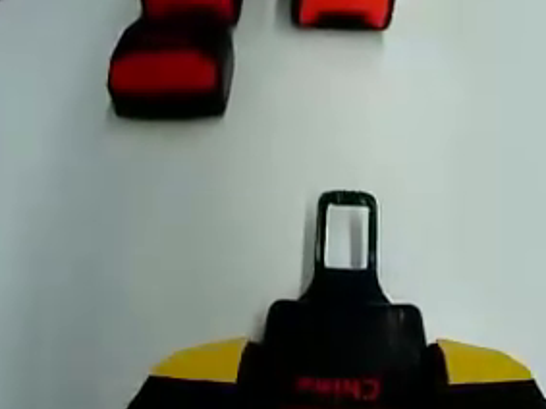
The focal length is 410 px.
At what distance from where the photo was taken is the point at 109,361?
141mm

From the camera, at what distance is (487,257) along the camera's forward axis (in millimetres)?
154

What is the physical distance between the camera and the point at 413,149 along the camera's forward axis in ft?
0.570

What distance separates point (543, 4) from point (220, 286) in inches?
10.98

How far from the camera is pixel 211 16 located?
0.568ft

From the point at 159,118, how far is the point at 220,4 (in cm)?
6.2

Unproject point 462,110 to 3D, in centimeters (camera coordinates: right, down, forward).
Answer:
(9.3, -4.5, 18.2)

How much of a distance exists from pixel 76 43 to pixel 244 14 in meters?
0.100

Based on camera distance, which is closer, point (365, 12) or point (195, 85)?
point (195, 85)

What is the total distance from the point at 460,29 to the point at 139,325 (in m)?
0.225

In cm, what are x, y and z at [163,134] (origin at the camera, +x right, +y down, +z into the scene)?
(-5.0, -3.0, 17.8)

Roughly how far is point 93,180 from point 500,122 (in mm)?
196

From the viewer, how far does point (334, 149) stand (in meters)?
0.174

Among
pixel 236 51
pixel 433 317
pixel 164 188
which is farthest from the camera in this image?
pixel 236 51

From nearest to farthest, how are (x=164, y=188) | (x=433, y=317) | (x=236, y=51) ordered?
(x=433, y=317)
(x=164, y=188)
(x=236, y=51)

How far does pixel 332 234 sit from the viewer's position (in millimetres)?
155

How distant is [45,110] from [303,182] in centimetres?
13.7

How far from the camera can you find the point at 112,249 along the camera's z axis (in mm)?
158

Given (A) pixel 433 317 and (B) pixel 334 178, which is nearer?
(A) pixel 433 317

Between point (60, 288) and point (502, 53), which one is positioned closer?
point (60, 288)

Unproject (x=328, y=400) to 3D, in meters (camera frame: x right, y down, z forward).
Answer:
(0.014, 0.055, 0.105)

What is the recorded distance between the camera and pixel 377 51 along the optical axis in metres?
0.197

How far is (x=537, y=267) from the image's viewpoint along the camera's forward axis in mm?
151
